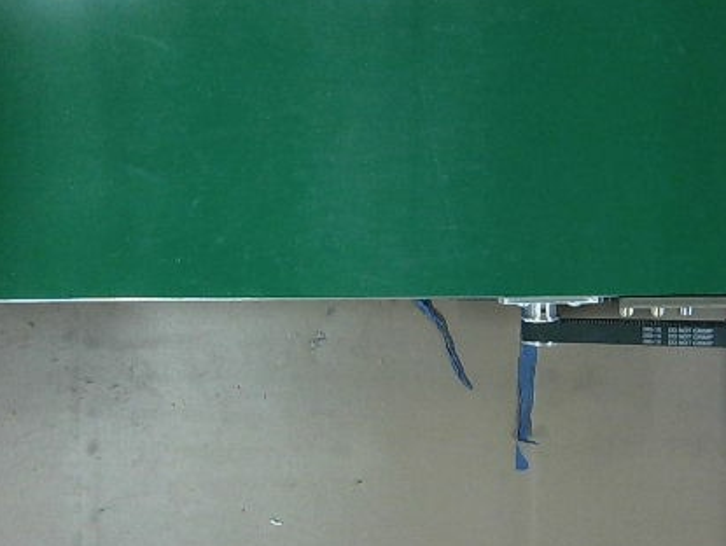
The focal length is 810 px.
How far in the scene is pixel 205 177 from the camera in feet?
1.272

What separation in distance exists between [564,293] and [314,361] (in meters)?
0.156

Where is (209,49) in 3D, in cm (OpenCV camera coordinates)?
(-7.0, -10.3, 38.4)

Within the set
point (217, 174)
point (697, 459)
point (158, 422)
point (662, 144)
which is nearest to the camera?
point (662, 144)

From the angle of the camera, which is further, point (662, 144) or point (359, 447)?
point (359, 447)

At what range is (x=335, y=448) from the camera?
1.514ft

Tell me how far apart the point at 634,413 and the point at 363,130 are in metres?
0.220

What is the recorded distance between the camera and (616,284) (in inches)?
14.49

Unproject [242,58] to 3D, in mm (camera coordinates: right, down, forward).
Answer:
(-55, -99, 383)

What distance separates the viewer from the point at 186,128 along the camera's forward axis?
0.388 meters

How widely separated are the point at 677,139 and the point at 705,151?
14mm

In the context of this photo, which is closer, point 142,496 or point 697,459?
point 697,459

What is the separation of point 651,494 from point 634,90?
0.748ft

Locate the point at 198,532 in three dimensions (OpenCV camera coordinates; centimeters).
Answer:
(-9.3, 14.9, 47.3)

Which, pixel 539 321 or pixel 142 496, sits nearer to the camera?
pixel 539 321

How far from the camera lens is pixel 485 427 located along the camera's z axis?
1.481 feet

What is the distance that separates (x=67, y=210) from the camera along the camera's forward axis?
39.6cm

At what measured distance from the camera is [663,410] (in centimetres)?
44.0

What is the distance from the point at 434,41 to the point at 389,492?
0.248 m

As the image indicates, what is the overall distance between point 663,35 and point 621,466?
234 mm

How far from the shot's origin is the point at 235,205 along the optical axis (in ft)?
1.269

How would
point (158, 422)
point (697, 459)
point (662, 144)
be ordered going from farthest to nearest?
point (158, 422)
point (697, 459)
point (662, 144)

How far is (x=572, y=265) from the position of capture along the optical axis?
1.215 ft
